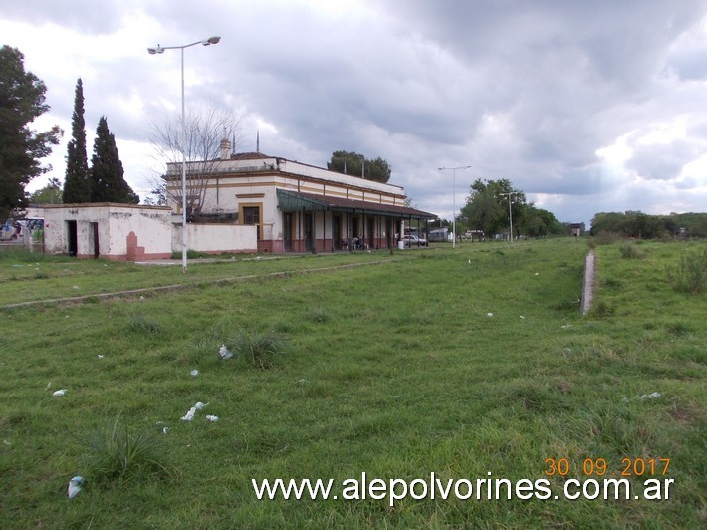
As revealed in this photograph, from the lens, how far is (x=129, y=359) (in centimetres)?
637

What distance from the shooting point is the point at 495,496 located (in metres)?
2.74

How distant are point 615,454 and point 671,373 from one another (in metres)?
2.50

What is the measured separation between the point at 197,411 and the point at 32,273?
14349 millimetres

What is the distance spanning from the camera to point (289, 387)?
5.35 metres

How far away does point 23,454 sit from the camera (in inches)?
145

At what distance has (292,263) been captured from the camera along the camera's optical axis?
69.9ft

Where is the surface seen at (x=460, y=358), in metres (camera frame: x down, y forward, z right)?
(1.21, 6.42, 1.39)

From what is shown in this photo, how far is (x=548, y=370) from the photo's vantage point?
17.3 feet

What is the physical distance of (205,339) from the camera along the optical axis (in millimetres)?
7246

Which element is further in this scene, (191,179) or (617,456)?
(191,179)

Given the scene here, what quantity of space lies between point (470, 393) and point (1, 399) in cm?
459

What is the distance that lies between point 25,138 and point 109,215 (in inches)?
357

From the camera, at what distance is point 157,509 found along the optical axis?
2938mm

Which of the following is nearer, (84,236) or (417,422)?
(417,422)

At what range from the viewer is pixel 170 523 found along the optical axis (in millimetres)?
2775

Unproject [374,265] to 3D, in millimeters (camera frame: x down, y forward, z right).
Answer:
(21, 20438, 884)

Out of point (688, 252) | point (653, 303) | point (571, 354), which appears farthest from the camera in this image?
point (688, 252)

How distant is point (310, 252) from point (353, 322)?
27.0 meters

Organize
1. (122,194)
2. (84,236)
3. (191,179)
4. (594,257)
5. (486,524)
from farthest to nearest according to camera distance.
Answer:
1. (122,194)
2. (191,179)
3. (84,236)
4. (594,257)
5. (486,524)

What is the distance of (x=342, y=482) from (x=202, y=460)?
117cm

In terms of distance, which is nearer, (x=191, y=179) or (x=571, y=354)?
(x=571, y=354)

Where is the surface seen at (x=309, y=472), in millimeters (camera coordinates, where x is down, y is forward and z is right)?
(1373, 3273, -293)
